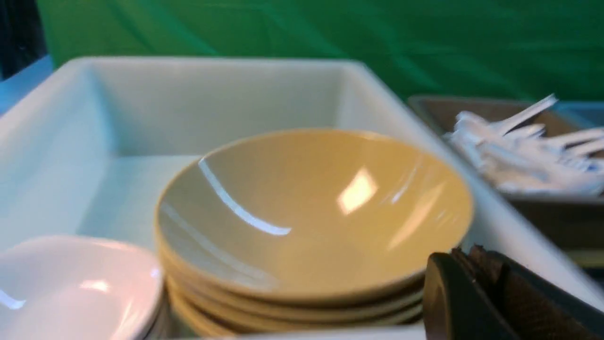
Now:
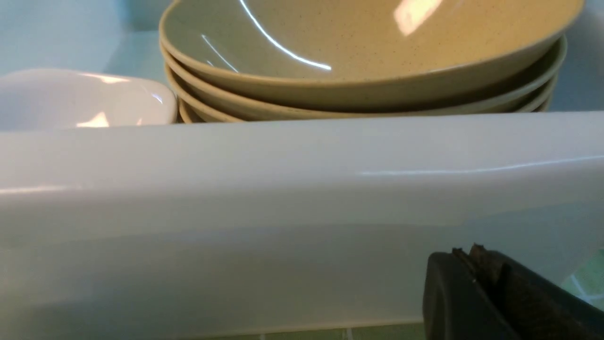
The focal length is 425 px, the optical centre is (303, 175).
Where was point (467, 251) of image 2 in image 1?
on the gripper
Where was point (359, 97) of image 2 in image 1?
[315, 291]
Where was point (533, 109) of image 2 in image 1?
hidden
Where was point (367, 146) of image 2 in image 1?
out of view
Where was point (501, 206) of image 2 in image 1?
out of view
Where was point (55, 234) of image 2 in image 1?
out of view
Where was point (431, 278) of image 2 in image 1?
on the gripper
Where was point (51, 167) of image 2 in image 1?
out of view
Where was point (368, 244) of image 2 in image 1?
out of view
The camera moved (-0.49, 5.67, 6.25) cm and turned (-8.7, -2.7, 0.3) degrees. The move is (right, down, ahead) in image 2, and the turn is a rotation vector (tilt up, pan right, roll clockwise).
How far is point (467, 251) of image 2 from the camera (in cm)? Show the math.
Same point in image 1: it moves with the camera, so can't triangulate
Depth ~ 15.5 cm
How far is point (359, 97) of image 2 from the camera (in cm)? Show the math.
Same point in image 1: (315, 291)
Lens distortion: small
Without the rotation = (315, 291) rotated by (8.7, 2.7, -0.3) degrees = (335, 224)
Parallax in y = 224 - 97 = 127 px
Pixels from centre = 224 - 175 = 49 px
Depth = (focal length * move down - pixels from centre * move ahead) / parallax = (425 * 5.67 - 49 * 6.25) / 127 = (2409.75 - 306.25) / 127 = 2103.5 / 127 = 16.6 cm
